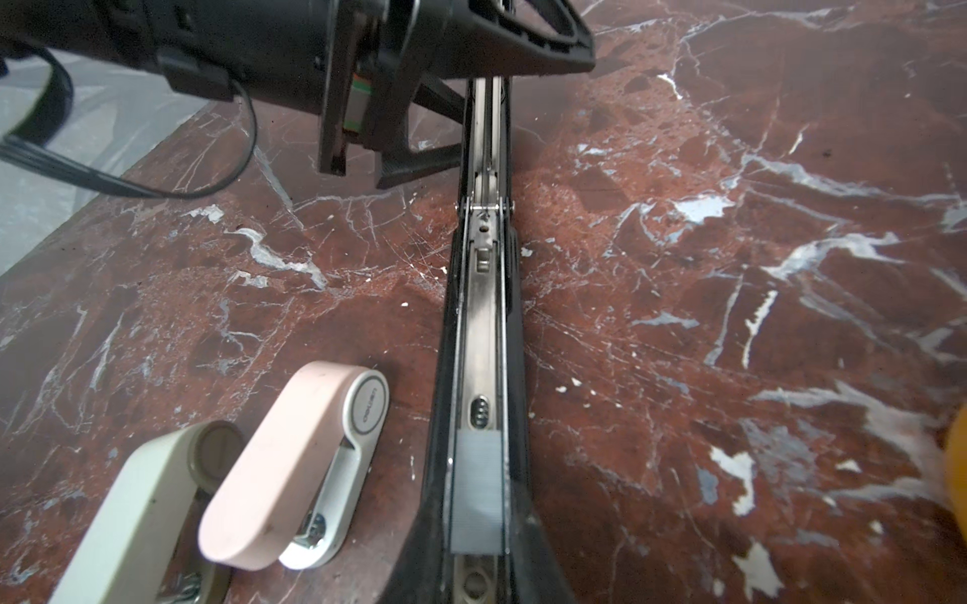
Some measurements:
Input: If the image is split into two equal columns numbered 0 and 1 from the left, which holds the small pink stapler at pixel (300,468), column 0 or column 1?
Output: Column 0.
Input: A gripper sweeps horizontally across the image from the right edge to the left edge. Which does it pass first, the cream stapler at pixel (136,562) or the small pink stapler at pixel (300,468)?
Output: The small pink stapler.
Input: A scanner reads this picture one horizontal line at a time, beginning with the top line. Which of the small pink stapler at pixel (300,468) or the cream stapler at pixel (136,562) does it reach first?
Output: The small pink stapler.
Input: Suppose the image were accidentally flipped left-to-right. On which side of centre would the cream stapler at pixel (136,562) then be, right or left?
Output: Right.
